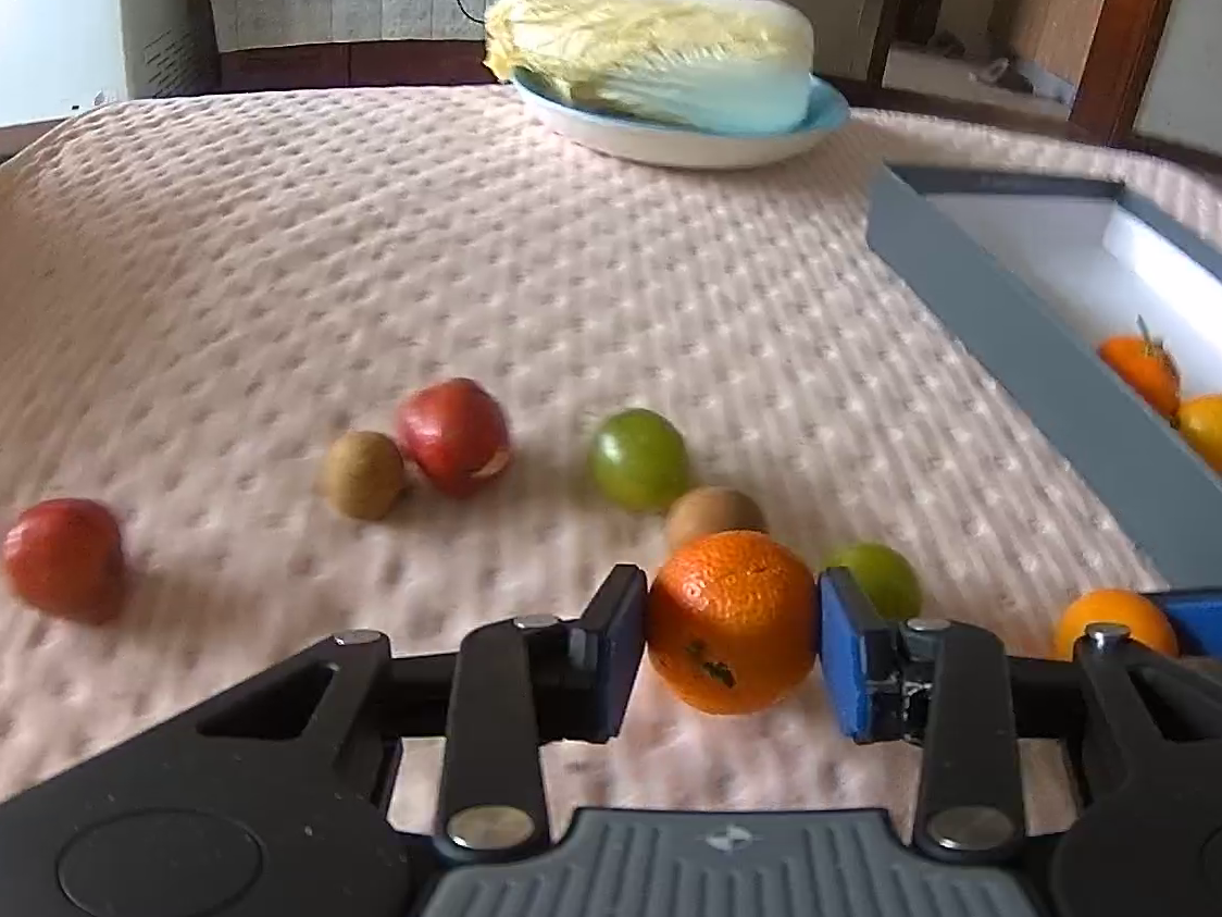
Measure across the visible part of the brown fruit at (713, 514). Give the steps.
Physical size ≈ 2.4 cm
Endpoints: (666, 525), (757, 504)
Size in the image = √((757 − 666)² + (525 − 504)²) = 93 px
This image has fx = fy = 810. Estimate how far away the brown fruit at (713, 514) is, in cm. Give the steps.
Depth = focal length × physical size ÷ size in the image = 810 × 2.4 ÷ 93 = 20.9 cm
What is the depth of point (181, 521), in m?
0.19
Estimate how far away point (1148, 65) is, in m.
2.37
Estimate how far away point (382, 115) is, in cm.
44.4
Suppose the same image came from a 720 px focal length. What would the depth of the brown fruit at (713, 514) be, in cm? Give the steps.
Depth = focal length × physical size ÷ size in the image = 720 × 2.4 ÷ 93 = 18.6 cm
